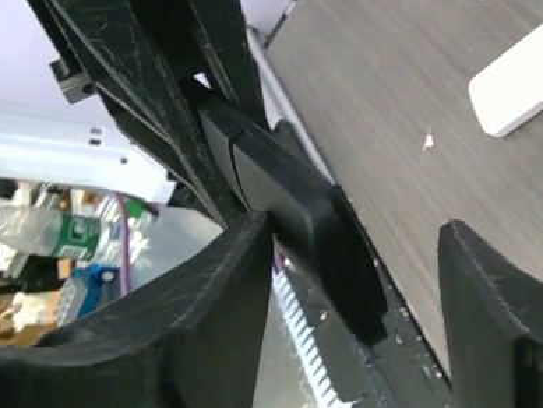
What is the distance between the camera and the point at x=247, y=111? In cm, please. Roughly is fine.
Depth: 21cm.
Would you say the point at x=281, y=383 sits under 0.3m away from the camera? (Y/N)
N
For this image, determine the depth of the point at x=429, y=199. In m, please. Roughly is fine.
Somewhere near 0.48m.
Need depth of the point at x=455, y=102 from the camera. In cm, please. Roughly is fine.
That's 48cm.
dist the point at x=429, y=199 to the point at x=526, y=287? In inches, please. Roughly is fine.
Roughly 16in.
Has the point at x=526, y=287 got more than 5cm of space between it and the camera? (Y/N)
Y
